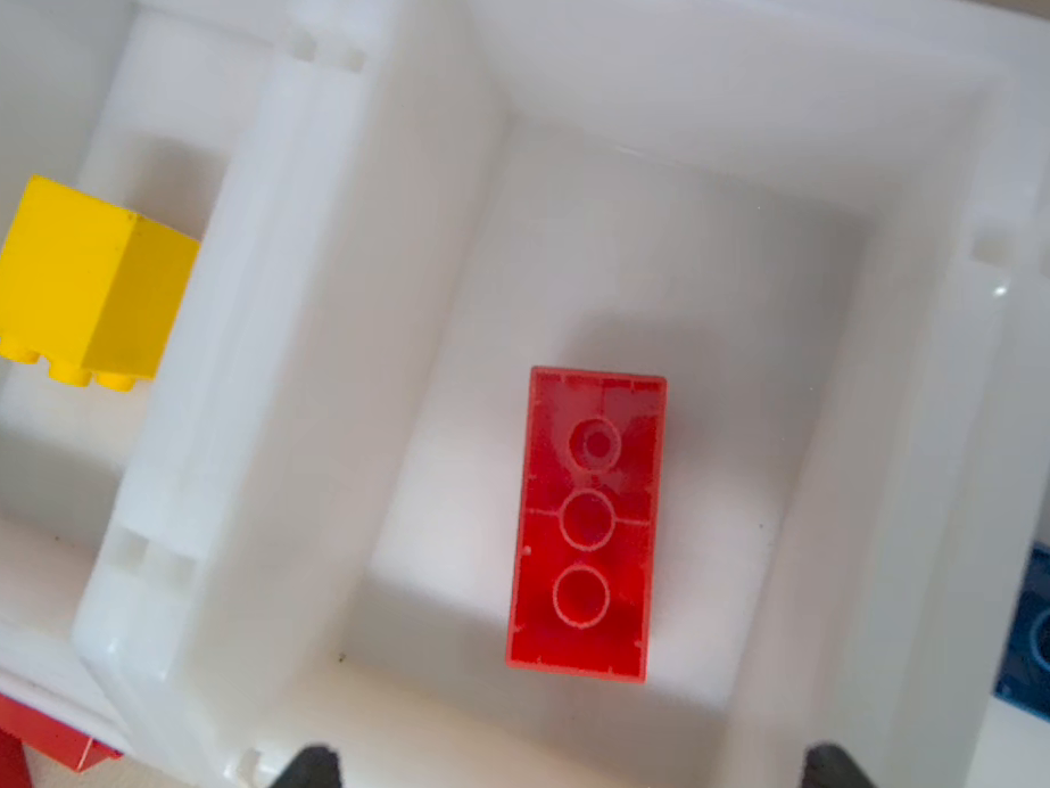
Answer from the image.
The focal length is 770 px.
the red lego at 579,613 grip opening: 3 cm
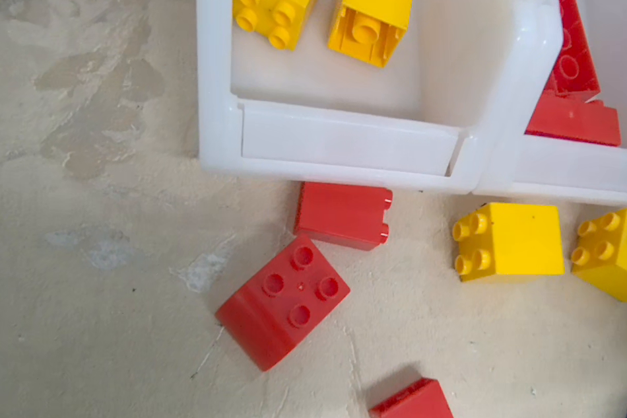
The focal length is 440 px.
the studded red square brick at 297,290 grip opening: 3 cm
